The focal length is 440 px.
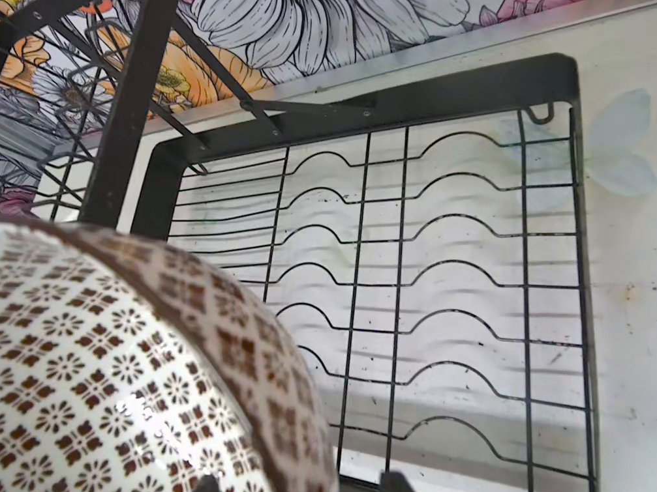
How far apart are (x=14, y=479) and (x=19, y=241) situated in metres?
0.079

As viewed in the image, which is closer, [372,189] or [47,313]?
[47,313]

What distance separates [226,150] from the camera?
48.3cm

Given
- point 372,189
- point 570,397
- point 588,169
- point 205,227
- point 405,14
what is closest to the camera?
point 570,397

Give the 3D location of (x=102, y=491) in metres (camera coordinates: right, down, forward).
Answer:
(-0.069, 0.070, 0.129)

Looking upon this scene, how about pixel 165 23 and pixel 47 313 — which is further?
pixel 165 23

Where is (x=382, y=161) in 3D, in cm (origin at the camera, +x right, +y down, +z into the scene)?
(4.6, -6.9, 39.3)

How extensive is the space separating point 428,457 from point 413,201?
18.6 centimetres

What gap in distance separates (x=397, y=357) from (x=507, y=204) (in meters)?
0.140

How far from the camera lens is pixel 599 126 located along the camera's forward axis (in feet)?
1.146

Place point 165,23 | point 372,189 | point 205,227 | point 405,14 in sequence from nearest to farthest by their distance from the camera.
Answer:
point 165,23 < point 372,189 < point 405,14 < point 205,227

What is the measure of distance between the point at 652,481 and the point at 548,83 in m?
0.247

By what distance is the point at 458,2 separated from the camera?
0.420 metres

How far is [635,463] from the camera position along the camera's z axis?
10.90 inches

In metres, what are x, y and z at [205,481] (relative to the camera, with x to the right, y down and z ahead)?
(-0.026, 0.046, 0.090)

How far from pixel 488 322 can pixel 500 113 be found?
15.7 centimetres

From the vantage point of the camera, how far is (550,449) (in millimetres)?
296

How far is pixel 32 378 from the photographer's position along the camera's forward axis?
122 millimetres

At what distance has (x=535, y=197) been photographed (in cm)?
33.7

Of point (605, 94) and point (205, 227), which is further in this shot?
point (205, 227)

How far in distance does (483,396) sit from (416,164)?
0.591ft

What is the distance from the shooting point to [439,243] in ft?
1.193

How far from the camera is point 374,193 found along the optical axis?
15.44 inches
